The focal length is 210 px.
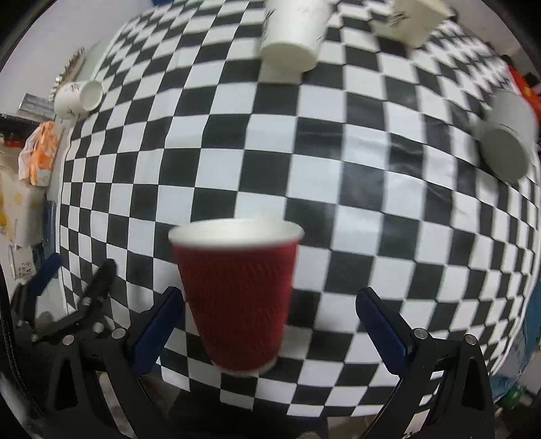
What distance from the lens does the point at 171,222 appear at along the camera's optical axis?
19.7 centimetres

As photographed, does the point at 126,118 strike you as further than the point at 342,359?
Yes

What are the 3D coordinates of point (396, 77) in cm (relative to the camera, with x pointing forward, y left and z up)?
(15.3, -14.2, 16.9)

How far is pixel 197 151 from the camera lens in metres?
0.189

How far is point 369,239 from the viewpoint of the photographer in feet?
0.560

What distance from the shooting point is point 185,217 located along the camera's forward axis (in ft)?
0.637

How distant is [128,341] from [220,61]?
0.882 feet

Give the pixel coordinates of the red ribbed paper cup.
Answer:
[237,297]

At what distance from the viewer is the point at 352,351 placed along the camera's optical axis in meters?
0.177

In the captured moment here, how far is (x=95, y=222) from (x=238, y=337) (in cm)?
25.7

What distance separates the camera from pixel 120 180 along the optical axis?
0.206 meters

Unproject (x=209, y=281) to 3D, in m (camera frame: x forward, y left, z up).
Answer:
(0.103, 0.031, -0.027)

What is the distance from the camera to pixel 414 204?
0.531 ft

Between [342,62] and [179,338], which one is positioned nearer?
[342,62]

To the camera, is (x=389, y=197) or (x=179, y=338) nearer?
(x=389, y=197)

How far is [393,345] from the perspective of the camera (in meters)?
0.066

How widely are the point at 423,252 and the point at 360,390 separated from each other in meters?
0.178

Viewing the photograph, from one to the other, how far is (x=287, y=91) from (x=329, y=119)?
51 mm
